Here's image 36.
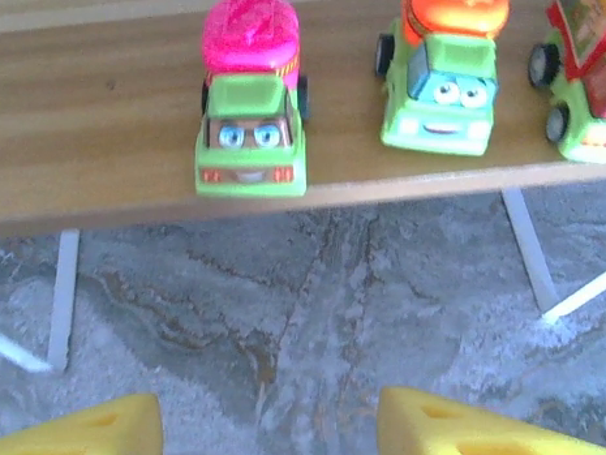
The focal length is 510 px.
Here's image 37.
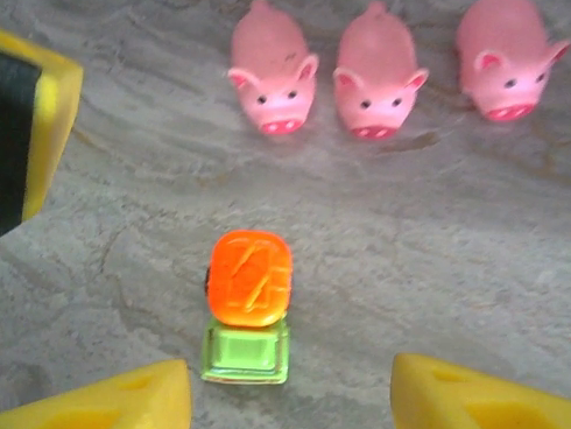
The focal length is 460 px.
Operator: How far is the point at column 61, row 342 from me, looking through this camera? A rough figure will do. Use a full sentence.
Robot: The distance from the camera to the point at column 61, row 342 is 17 centimetres.
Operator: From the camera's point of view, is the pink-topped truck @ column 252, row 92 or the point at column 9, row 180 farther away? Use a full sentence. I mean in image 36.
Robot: Between the point at column 9, row 180 and the pink-topped truck @ column 252, row 92, the object deeper in the scene is the point at column 9, row 180.
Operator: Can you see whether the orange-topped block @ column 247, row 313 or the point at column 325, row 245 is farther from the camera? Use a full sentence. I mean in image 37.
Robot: Measured from the camera, the farther of the orange-topped block @ column 247, row 313 and the point at column 325, row 245 is the point at column 325, row 245.
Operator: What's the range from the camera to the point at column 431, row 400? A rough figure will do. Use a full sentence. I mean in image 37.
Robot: The distance between the lens and the point at column 431, row 400 is 7 centimetres.
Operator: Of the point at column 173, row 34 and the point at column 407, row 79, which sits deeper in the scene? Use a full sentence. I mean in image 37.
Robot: Checking the point at column 173, row 34 against the point at column 407, row 79, the farther from the camera turns out to be the point at column 173, row 34.
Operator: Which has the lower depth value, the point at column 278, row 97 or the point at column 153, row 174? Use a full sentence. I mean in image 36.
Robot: The point at column 278, row 97 and the point at column 153, row 174 differ in depth, and the closer of them is the point at column 278, row 97.
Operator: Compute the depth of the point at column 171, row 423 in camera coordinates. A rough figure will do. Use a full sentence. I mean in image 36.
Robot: From where the picture was taken, the point at column 171, row 423 is about 27 centimetres away.
